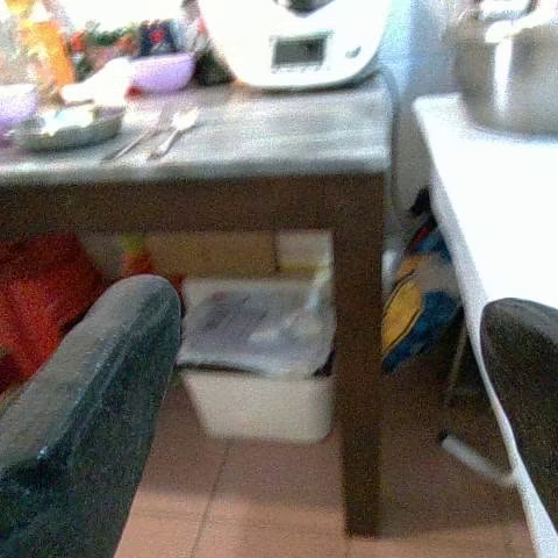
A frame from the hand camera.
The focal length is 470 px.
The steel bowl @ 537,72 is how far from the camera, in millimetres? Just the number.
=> 453
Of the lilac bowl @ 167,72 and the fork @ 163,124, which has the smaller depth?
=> fork
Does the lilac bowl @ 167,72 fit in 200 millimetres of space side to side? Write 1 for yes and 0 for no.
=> 1
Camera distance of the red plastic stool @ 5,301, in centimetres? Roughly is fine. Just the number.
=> 86
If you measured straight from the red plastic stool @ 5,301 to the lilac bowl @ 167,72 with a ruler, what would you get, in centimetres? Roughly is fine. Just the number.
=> 53
